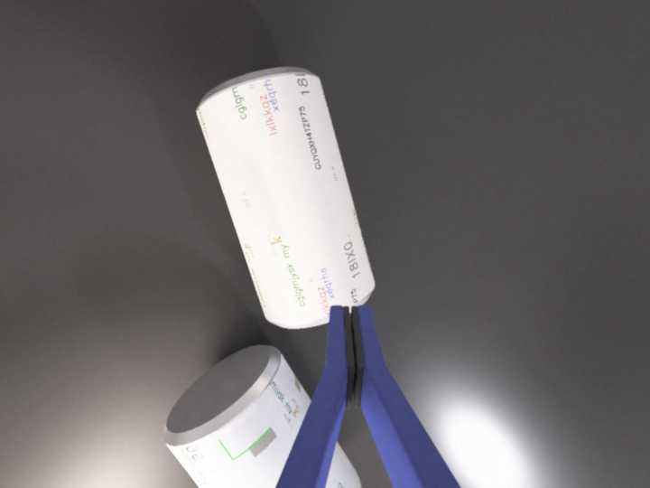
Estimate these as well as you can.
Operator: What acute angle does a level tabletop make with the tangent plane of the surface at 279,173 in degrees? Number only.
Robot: 3
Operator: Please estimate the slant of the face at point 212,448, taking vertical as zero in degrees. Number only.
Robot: 84
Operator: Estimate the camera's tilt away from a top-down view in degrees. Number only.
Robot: 12
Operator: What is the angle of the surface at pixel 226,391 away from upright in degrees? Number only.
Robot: 0
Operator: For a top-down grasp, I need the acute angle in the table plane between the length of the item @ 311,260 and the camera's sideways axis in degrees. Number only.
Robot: 74
